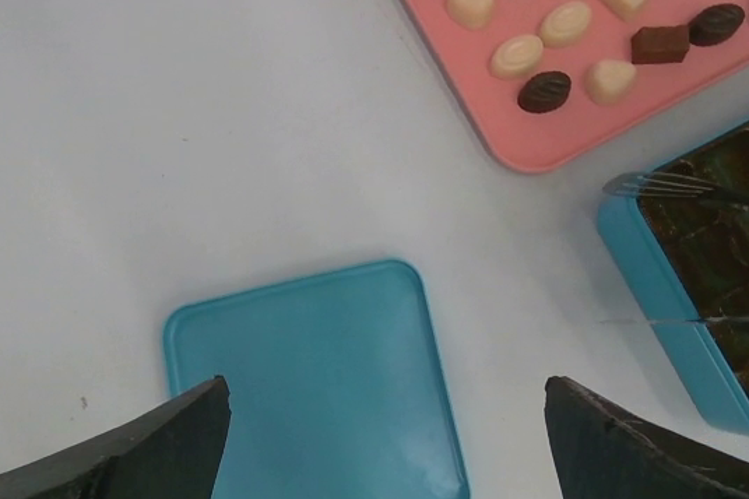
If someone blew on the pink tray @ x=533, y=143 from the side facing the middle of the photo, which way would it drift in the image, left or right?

Right

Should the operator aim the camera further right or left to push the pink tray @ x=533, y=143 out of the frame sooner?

Left

